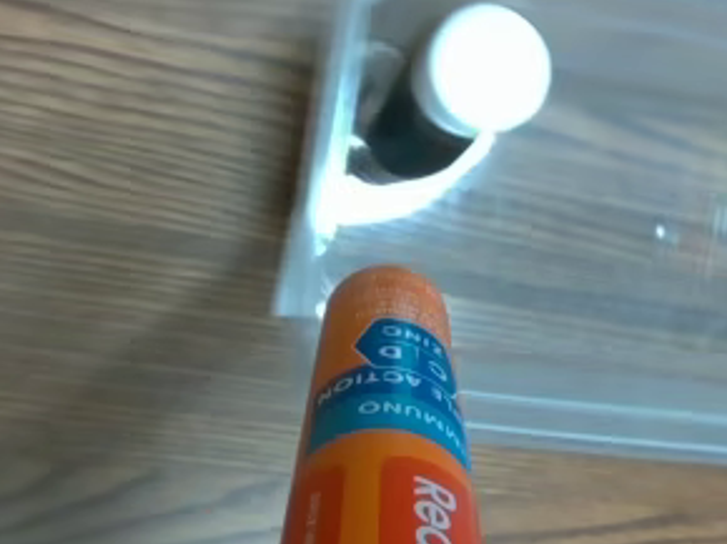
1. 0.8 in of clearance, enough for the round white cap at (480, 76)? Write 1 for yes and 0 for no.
0
